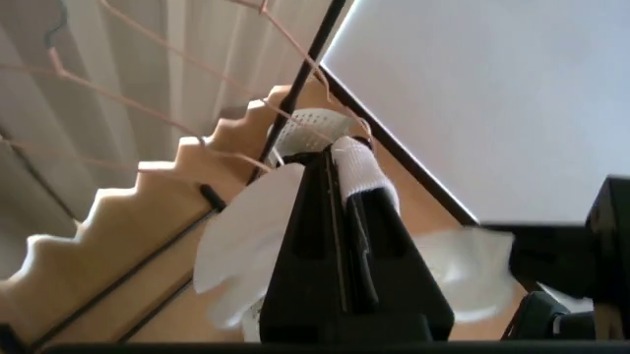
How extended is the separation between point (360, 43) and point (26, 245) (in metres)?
1.616

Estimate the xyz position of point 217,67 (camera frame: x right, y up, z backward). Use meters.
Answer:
(-0.333, 0.379, -1.118)

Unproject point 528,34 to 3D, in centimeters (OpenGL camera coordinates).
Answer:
(79.8, 52.2, -117.7)

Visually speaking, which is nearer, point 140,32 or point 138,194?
point 140,32

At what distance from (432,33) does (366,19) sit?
1.099 feet

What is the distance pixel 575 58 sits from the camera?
1126 millimetres

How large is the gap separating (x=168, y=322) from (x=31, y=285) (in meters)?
0.452

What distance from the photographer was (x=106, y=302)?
3.596ft

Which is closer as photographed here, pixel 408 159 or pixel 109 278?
pixel 109 278

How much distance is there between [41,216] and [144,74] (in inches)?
21.76

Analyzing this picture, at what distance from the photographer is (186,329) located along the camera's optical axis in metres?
1.143

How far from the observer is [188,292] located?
1195 mm

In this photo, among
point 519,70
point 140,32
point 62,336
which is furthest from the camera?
point 519,70

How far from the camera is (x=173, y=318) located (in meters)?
1.146

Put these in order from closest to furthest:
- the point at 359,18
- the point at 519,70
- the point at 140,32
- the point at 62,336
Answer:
the point at 140,32 → the point at 62,336 → the point at 519,70 → the point at 359,18

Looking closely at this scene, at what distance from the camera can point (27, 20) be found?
1.937 feet

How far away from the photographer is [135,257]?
118.8 centimetres

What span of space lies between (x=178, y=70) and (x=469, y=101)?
1214mm

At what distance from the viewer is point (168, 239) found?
1.257 meters

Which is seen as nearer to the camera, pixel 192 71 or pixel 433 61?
pixel 192 71

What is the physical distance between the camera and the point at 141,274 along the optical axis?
46.09 inches

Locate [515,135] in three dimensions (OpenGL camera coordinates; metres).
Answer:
(0.883, 0.176, -1.385)

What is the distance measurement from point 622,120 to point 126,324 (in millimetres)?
1875
